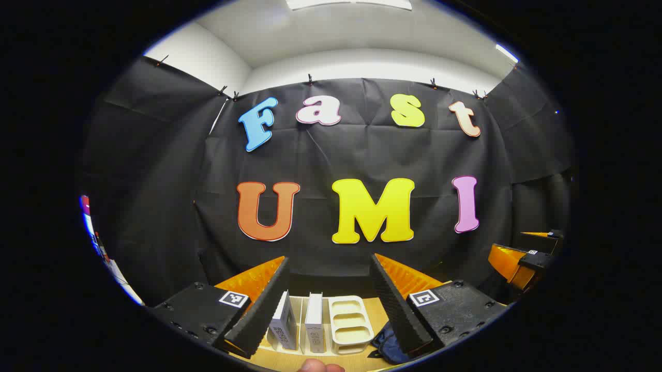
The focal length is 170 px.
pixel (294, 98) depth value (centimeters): 79.3
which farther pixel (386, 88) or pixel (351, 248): pixel (386, 88)
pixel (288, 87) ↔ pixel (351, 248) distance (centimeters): 106.8
